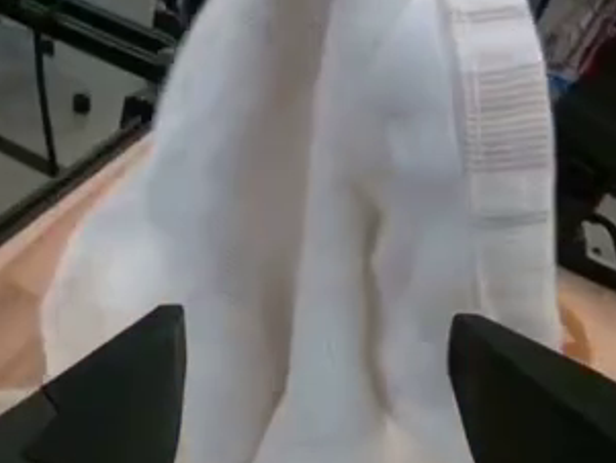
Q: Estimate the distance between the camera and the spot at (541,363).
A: 3.4 inches
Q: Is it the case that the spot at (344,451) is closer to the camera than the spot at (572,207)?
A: yes
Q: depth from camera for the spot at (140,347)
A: 3.4 inches
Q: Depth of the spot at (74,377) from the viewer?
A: 2.9 inches
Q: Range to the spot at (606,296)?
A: 23.6 inches
